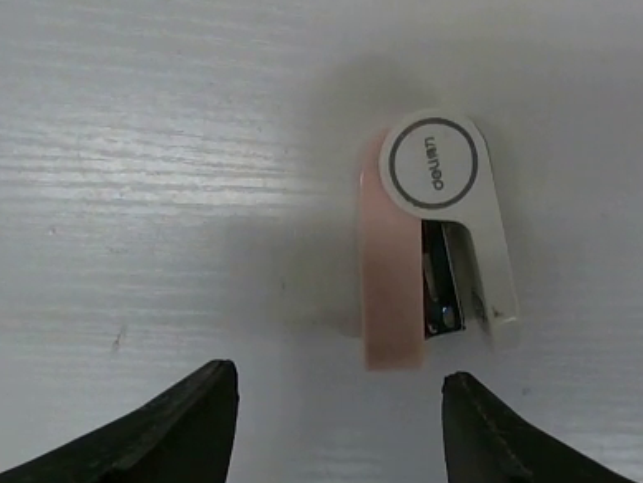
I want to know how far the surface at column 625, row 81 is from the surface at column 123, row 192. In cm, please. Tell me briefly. Around 13.9 centimeters.
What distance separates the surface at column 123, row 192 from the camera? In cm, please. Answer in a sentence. I'd estimate 18.1 centimeters.
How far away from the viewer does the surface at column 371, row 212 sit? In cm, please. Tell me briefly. Roughly 15.8 centimeters from the viewpoint.
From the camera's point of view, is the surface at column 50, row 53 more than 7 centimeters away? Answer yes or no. Yes
